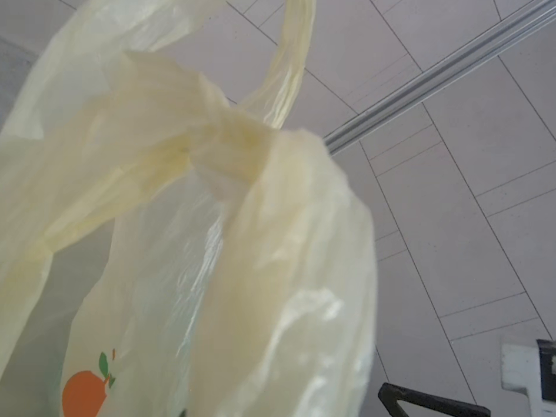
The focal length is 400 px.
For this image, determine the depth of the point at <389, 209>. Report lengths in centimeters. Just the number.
85.4

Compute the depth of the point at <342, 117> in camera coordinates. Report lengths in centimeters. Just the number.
84.6

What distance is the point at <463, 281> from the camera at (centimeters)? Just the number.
76.4

